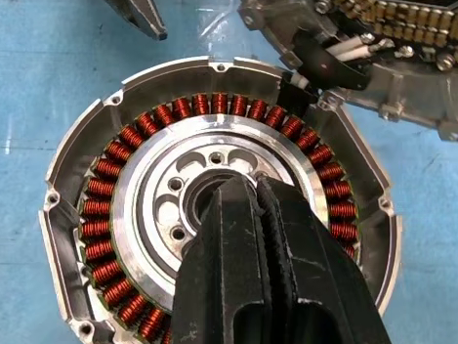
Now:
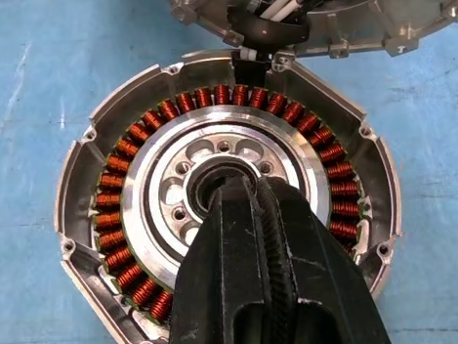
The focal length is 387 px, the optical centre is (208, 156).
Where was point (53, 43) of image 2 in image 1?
[7, 53]
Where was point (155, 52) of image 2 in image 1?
[120, 77]
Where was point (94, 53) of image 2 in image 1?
[52, 70]
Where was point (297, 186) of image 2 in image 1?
hidden
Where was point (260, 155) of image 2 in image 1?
hidden
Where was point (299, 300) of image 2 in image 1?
on the gripper
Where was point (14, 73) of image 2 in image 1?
out of view
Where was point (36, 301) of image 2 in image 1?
out of view
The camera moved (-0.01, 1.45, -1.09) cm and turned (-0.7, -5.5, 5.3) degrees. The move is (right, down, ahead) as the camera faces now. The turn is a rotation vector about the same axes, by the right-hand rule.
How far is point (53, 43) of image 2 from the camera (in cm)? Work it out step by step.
In image 1: (7, 53)
Lens distortion: small
Without the rotation = (7, 53) rotated by (0.7, 5.5, -5.3) degrees = (43, 69)
Parallax in y = 69 - 43 = 26 px
Pixels from centre = 69 - 156 = -87 px
Depth = (focal length * move down - pixels from centre * move ahead) / parallax = (387 * 1.45 - (-87) * (-1.09)) / 26 = (561.15 - 94.83) / 26 = 466.32 / 26 = 17.9 cm
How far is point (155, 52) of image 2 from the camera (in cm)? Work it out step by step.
In image 1: (120, 77)
Lens distortion: small
Without the rotation = (120, 77) rotated by (0.7, 5.5, -5.3) degrees = (151, 80)
Parallax in y = 80 - 52 = 28 px
Pixels from centre = 80 - 156 = -76 px
Depth = (focal length * move down - pixels from centre * move ahead) / parallax = (387 * 1.45 - (-76) * (-1.09)) / 28 = (561.15 - 82.84) / 28 = 478.31 / 28 = 17.1 cm
